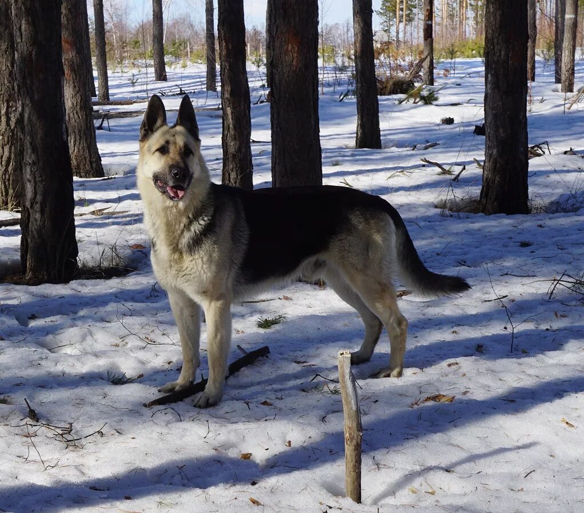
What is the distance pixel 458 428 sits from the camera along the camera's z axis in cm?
371

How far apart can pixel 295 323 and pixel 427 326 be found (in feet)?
4.04

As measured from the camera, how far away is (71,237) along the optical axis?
6.65 metres

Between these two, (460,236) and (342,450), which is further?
(460,236)

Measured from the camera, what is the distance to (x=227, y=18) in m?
9.12

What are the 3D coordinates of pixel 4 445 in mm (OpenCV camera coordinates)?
(-1635, 1075, 3414)

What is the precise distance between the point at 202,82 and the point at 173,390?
87.8 feet

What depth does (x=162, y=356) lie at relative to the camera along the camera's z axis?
5020 mm

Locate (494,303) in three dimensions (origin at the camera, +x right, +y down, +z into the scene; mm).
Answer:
(2022, 469, 6016)

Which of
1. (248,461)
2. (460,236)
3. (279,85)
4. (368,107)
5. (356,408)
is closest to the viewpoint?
(356,408)

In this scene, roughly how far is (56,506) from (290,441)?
4.41ft

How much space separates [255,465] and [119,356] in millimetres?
1981

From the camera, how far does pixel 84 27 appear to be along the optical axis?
39.9 feet

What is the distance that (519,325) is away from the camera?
547cm

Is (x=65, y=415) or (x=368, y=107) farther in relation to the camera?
(x=368, y=107)

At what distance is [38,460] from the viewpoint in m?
3.29

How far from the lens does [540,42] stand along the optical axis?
4316 centimetres

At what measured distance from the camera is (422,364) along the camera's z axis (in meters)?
4.83

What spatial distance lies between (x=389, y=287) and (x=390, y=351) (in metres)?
0.72

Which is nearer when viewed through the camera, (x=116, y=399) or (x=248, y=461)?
(x=248, y=461)

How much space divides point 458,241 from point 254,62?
2552cm

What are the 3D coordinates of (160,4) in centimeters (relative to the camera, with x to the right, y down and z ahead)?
(-581, -1115, 2664)

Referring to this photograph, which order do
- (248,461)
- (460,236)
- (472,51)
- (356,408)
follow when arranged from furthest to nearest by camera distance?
(472,51)
(460,236)
(248,461)
(356,408)
